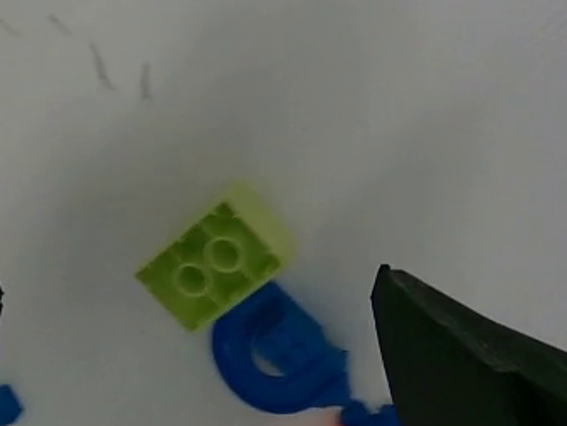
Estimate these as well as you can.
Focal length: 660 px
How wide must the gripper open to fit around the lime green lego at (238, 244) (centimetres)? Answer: 3.0 centimetres wide.
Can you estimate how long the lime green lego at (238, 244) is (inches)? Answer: Probably 2.0 inches.
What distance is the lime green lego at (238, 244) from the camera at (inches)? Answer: Estimated at 8.7 inches.
